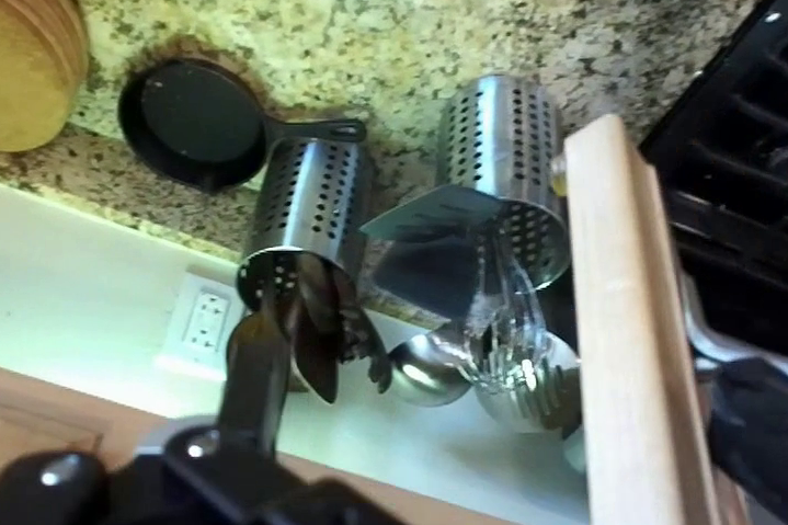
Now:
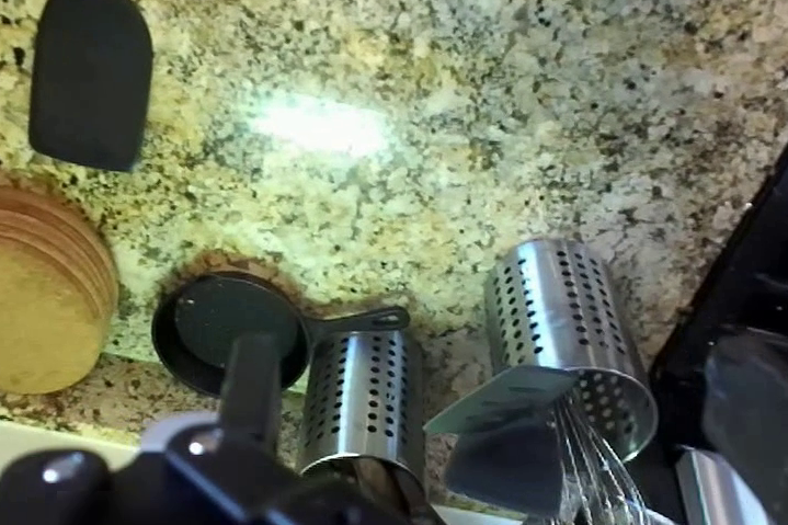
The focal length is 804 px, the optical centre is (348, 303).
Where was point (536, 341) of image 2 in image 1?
[477, 169]
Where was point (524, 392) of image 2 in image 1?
[455, 211]
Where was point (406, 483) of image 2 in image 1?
[340, 282]
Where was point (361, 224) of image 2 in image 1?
[333, 32]
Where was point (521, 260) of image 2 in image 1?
[479, 92]
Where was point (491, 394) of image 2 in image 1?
[425, 207]
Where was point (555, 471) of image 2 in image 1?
[470, 285]
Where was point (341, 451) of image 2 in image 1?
[286, 244]
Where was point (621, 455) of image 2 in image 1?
[535, 283]
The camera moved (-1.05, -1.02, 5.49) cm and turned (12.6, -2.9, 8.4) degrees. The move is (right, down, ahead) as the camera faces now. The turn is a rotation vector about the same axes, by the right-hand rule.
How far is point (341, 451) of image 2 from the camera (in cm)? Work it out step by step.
Match in image 1: (286, 244)
Lens distortion: small
Corrected for the turn = (286, 244) rotated by (-12.6, 2.9, -8.4) degrees = (332, 428)
Parallax in y = 428 - 451 = -23 px
Pixels from centre = 428 - 303 = 125 px
Depth = (focal length × move down - pixels from centre × move ahead) / parallax = (804 × (-1.02) - 125 × 5.49) / (-23) = (-820.08 - 686.25) / (-23) = -1506.33 / (-23) = 65.5 cm
